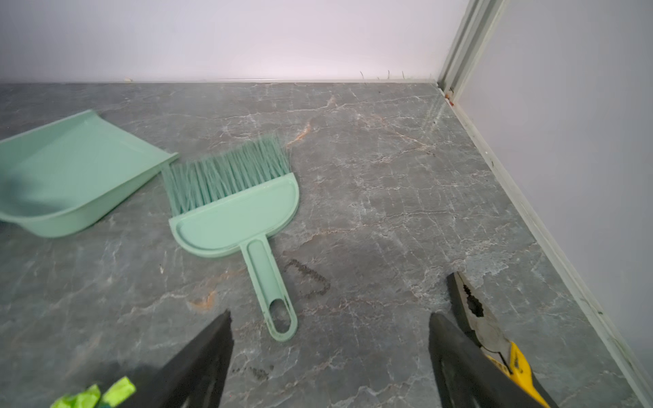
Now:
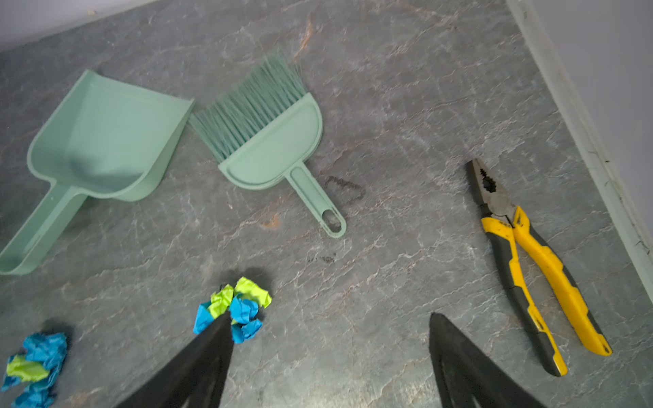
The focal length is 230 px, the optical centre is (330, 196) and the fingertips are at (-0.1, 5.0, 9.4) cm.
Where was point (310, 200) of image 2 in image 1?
[260, 283]
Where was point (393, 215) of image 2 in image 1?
[359, 324]
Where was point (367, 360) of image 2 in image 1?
out of view
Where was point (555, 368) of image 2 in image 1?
out of view
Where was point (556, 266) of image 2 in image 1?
out of view
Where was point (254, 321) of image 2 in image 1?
out of view
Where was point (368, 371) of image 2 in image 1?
out of view
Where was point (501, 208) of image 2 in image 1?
[492, 341]
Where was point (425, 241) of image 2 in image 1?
[397, 372]
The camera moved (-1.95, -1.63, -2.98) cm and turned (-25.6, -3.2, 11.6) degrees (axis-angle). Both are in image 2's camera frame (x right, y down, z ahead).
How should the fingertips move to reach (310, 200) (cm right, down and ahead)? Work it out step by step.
Same point in image 1: (260, 283)
Lens distortion: small
With the camera's turn undone = (260, 283) rotated by (25.6, 3.2, -11.6) degrees = (286, 186)
Shift in x = 286 − 310 = -24 px
Pixels from centre = 286 − 330 = -44 px
Depth = (focal length × move right − pixels from centre × move ahead) ÷ shift = (230 × (-1.95) − (-44) × (-2.98)) ÷ (-24) = (-448.5 − 131.12) ÷ (-24) = -579.62 ÷ (-24) = 24.2 cm
Right of the camera = (x − centre x) × depth ÷ focal length = (310 − 330) × 24.2 ÷ 230 = -2.1 cm
Down from the camera = (y − centre y) × depth ÷ focal length = (200 − 196) × 24.2 ÷ 230 = 0.4 cm
Offset = (right, down, depth) − fingertips = (-2.1, 0.4, 24.2) − (-0.1, 5.0, 9.4) = (-2.0, -4.6, 14.8) cm
Between the fingers? no
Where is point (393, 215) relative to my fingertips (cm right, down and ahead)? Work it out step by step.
Same point in image 1: (359, 324)
Lens distortion: small, but non-square pixels can throw off triangulation
Depth by eye ≈ 22.5 cm
Right of the camera ≈ 6.2 cm
Down from the camera ≈ 1.7 cm
Offset = (right, down, depth) − fingertips = (6.2, 1.7, 22.5) − (-0.1, 5.0, 9.4) = (6.3, -3.3, 13.1) cm
Between the fingers? no
